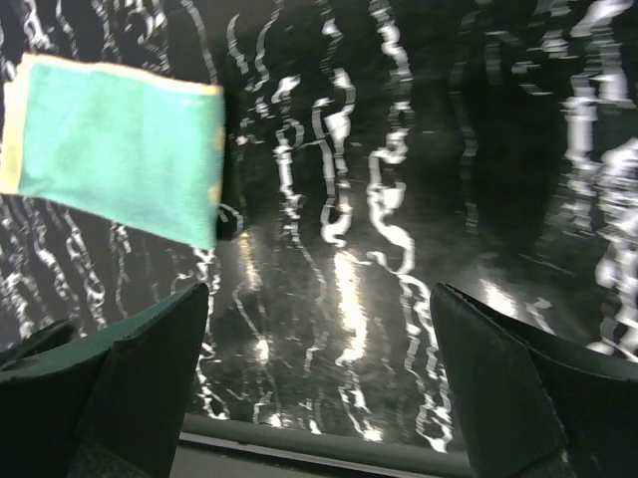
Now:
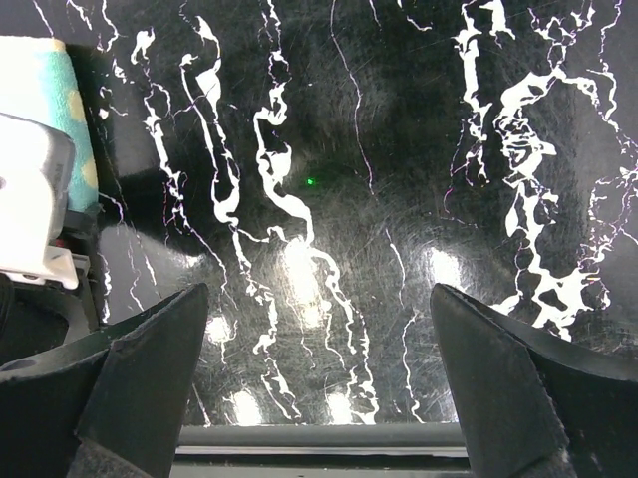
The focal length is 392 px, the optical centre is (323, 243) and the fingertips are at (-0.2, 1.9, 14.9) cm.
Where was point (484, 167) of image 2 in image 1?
[581, 219]
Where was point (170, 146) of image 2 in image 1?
[295, 173]
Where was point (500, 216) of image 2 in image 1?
[592, 265]
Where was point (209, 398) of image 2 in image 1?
[288, 402]
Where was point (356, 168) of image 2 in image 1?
[460, 209]
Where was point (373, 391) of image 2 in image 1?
[447, 419]
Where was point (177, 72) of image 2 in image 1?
[310, 112]
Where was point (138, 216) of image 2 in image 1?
[254, 229]
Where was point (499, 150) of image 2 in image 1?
[596, 204]
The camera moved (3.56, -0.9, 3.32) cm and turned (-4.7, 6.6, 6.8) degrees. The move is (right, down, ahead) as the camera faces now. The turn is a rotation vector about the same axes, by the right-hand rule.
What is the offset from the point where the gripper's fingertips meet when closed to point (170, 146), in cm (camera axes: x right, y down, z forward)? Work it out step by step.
Match in image 1: (295, 173)
Lens distortion: small
Corrected for the turn = (295, 173) rotated by (4.7, -6.6, -6.8) degrees = (238, 145)
Disparity in x = 238 − 170 = 68 px
Pixels from centre = 238 − 323 = -85 px
Depth = (focal length × move right − pixels from centre × move ahead) ÷ disparity = (392 × 3.56 − (-85) × 3.32) ÷ 68 = (1395.52 − (-282.2)) ÷ 68 = 1677.72 ÷ 68 = 24.7 cm
Right of the camera = (x − centre x) × depth ÷ focal length = (170 − 323) × 24.7 ÷ 392 = -9.6 cm
Down from the camera = (y − centre y) × depth ÷ focal length = (146 − 243) × 24.7 ÷ 392 = -6.1 cm
From the fingertips = (right, down, depth) − fingertips = (-9.6, -6.1, 24.7) − (-0.2, 1.9, 14.9) = (-9.4, -8.0, 9.8) cm
If I closed now, would that point be between the fingertips? no
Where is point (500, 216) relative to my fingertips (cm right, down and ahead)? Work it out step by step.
Match in image 1: (592, 265)
Lens distortion: small, but there's too little parallax to triangulate reliably
Depth ≈ 21.9 cm
Right of the camera = (x − centre x) × depth ÷ focal length = (500 − 323) × 21.9 ÷ 392 = 9.9 cm
Down from the camera = (y − centre y) × depth ÷ focal length = (216 − 243) × 21.9 ÷ 392 = -1.5 cm
From the fingertips = (right, down, depth) − fingertips = (9.9, -1.5, 21.9) − (-0.2, 1.9, 14.9) = (10.1, -3.4, 7.0) cm
If I closed now, would that point be between the fingertips? no
